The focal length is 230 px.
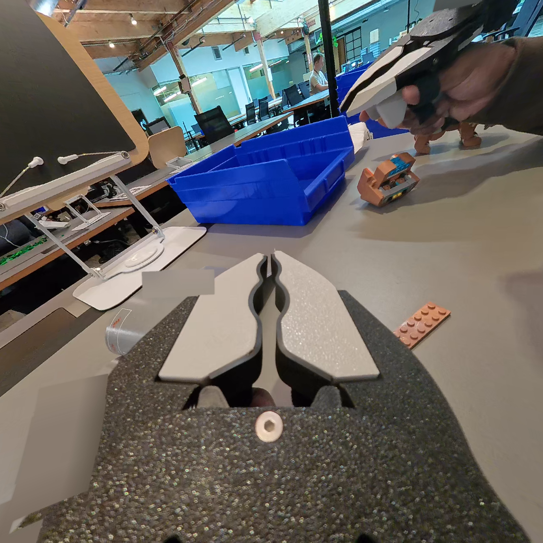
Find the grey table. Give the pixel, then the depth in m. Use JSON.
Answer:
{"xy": [381, 264], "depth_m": 0.237}

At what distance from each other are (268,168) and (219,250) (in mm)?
149

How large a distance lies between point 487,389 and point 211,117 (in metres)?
3.570

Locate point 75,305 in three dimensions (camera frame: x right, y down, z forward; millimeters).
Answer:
(-320, 56, 371)

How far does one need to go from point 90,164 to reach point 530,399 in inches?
22.51

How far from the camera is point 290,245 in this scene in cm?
31.8

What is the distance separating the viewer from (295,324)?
8.0 cm

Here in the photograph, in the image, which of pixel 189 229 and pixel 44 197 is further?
pixel 189 229

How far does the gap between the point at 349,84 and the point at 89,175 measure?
0.816m

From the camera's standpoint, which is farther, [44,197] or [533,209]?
[44,197]

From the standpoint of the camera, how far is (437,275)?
20.6 centimetres

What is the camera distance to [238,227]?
1.378 feet

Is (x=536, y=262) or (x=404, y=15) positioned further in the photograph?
(x=404, y=15)

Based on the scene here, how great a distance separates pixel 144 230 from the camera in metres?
1.901

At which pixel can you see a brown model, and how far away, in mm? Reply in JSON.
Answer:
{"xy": [423, 144], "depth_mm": 407}

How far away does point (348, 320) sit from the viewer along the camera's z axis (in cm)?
8.1

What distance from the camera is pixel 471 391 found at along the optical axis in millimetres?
134

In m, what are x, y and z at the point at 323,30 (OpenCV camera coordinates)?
(0.266, -1.243, 1.176)

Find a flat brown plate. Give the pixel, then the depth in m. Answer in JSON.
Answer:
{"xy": [423, 323], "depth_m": 0.172}

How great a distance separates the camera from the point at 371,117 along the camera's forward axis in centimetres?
31.9
